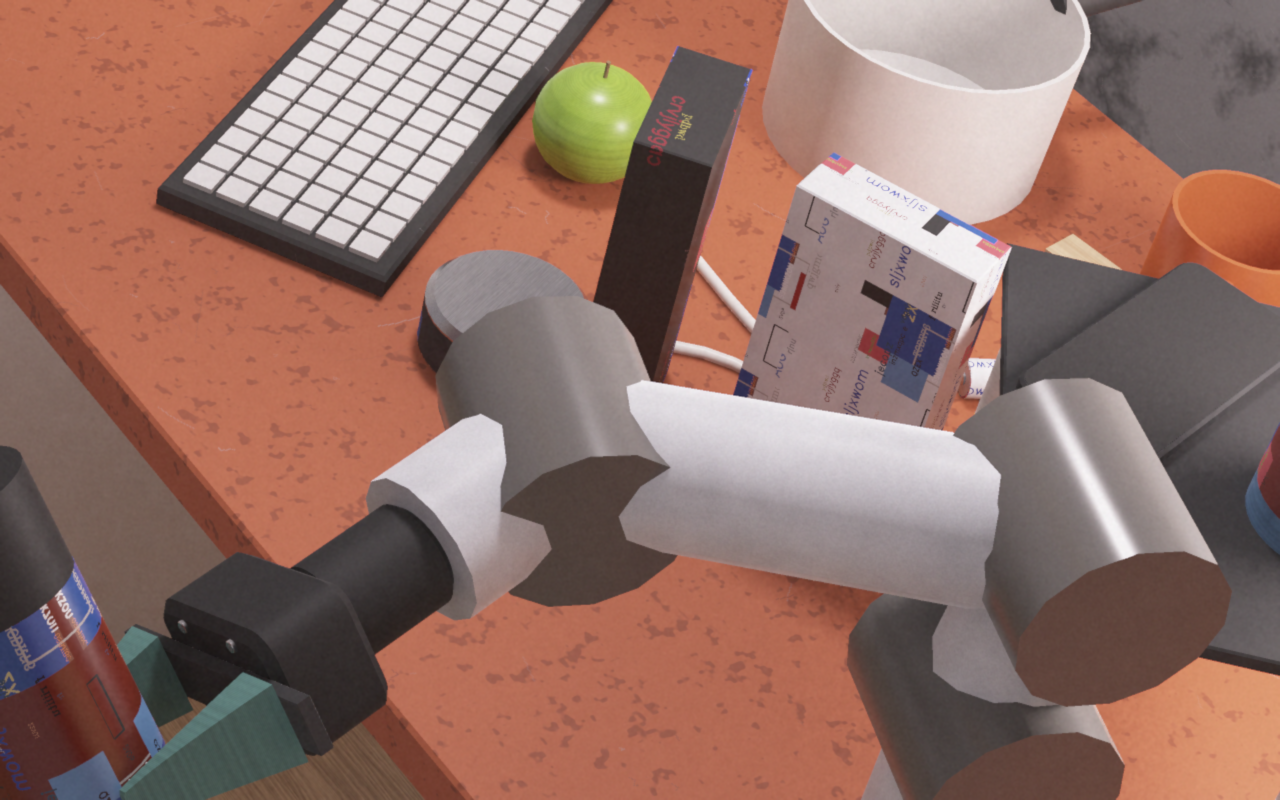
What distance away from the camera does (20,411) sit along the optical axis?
203.0 cm

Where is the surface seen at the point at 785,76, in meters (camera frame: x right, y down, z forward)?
(0.082, -0.182, 1.567)

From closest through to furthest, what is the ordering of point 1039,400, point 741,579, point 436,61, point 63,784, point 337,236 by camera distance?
point 63,784
point 1039,400
point 741,579
point 337,236
point 436,61

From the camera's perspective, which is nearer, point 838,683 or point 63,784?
point 63,784

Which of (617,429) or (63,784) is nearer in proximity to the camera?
(63,784)

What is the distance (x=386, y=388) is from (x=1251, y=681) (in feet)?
1.457

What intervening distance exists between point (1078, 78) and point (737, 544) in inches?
45.98

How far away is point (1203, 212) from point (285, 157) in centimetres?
50.1

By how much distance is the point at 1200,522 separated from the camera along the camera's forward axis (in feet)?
3.847

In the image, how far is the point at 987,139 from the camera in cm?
152.8

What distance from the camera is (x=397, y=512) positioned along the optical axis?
0.990 m

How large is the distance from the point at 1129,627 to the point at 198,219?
2.114ft

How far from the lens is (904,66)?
1672mm

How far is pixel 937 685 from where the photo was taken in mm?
1012

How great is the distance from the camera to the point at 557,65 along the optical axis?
1592 millimetres

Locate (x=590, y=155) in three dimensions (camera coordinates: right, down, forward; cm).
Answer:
(-2.7, -13.1, 149.2)

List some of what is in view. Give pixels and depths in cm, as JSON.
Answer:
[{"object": "phone", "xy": [1174, 354], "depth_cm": 124.1}]

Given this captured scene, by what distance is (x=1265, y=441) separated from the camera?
1222mm
